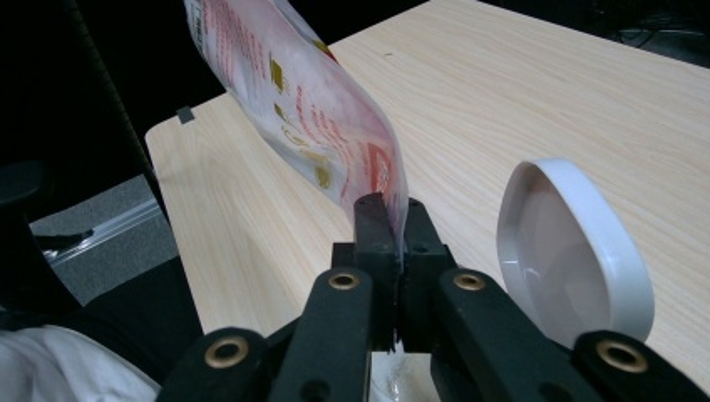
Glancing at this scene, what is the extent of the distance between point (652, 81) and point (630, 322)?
0.448 m

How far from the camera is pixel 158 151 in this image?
1.650ft

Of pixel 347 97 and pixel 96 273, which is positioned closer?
pixel 347 97

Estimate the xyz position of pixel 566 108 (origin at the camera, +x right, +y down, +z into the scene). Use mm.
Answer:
(241, -105, 410)

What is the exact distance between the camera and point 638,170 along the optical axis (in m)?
0.336

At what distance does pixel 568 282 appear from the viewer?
0.133 m

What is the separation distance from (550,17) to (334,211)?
1.522 meters

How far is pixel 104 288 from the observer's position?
114.0cm

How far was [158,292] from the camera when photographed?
0.434m

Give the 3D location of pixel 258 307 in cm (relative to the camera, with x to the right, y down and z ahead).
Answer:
(-8.3, 9.2, 31.4)

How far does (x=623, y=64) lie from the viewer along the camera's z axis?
1.452ft

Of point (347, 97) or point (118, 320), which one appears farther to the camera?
point (118, 320)

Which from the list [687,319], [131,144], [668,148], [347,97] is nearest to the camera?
[347,97]

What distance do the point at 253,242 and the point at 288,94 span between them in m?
0.244

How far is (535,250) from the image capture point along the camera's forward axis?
161 mm

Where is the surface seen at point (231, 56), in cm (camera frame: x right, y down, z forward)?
(-5.4, -6.4, 16.0)

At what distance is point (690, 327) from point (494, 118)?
0.854 ft

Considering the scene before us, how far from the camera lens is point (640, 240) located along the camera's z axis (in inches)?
11.43

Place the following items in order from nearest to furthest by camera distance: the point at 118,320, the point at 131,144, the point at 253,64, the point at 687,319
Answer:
the point at 253,64, the point at 687,319, the point at 118,320, the point at 131,144

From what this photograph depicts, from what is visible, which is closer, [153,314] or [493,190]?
[493,190]

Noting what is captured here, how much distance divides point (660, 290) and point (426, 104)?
303 mm

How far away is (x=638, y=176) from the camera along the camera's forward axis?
1.084ft

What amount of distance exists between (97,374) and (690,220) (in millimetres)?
530
